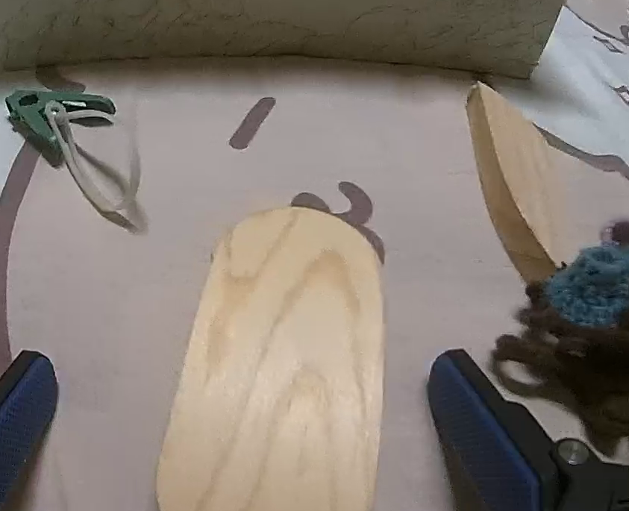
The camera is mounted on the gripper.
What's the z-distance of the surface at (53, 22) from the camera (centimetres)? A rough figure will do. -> about 17 cm
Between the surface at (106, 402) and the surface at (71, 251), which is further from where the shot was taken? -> the surface at (71, 251)
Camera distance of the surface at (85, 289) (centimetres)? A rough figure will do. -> about 12 cm
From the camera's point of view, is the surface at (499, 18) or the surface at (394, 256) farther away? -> the surface at (499, 18)
